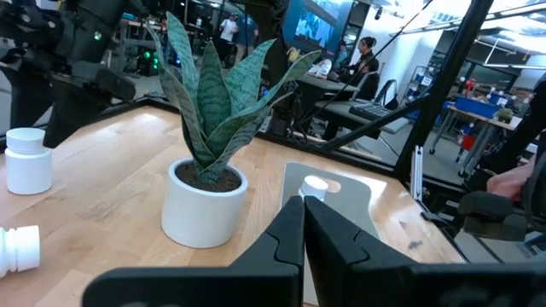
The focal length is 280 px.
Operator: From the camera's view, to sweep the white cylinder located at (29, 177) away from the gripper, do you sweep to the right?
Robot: no
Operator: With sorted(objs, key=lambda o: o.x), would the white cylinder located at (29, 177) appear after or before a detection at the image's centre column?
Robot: before
